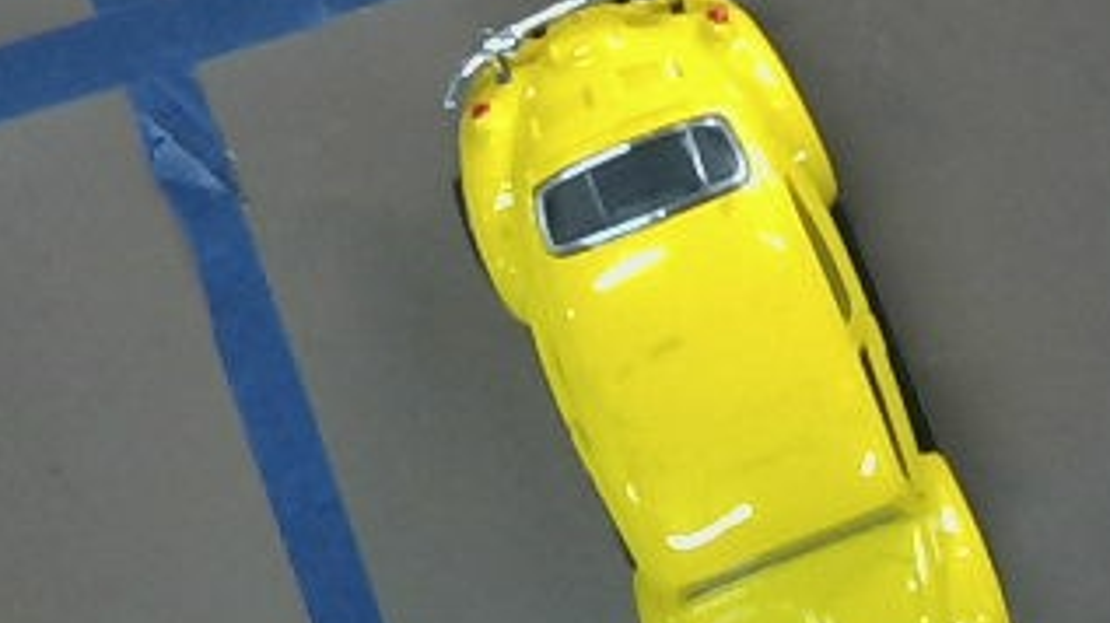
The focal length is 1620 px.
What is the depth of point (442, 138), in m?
0.228
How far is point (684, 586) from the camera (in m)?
0.206
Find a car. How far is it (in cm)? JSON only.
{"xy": [646, 180], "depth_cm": 19.9}
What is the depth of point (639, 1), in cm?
21.5
